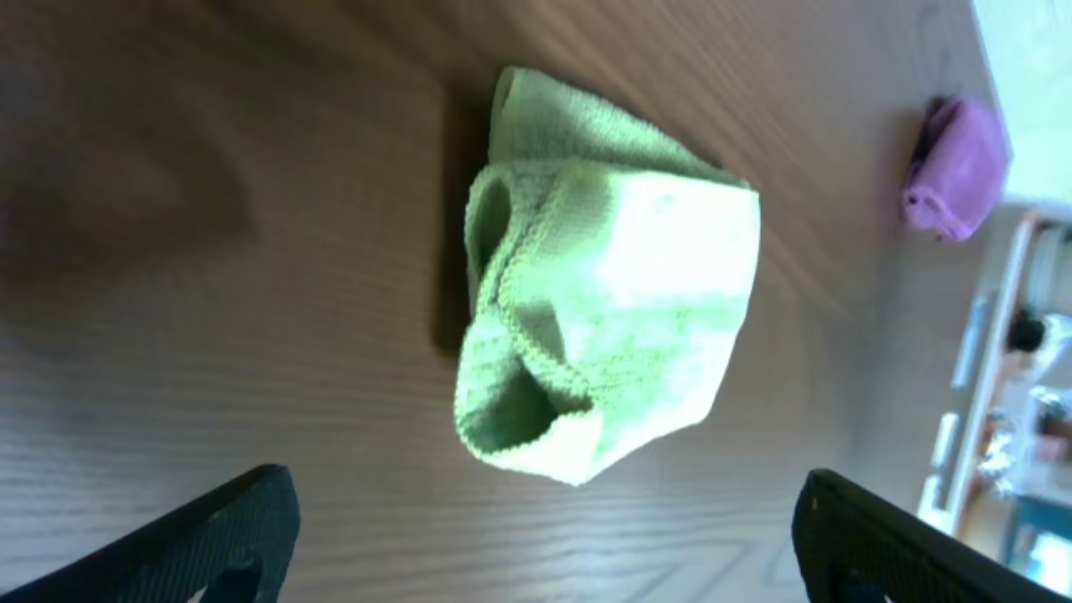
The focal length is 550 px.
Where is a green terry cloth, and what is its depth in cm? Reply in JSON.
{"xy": [612, 226], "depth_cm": 17.5}
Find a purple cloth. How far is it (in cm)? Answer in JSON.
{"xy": [958, 170], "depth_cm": 48.4}
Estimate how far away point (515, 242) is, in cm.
15.4
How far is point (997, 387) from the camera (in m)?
1.107
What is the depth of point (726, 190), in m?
0.216
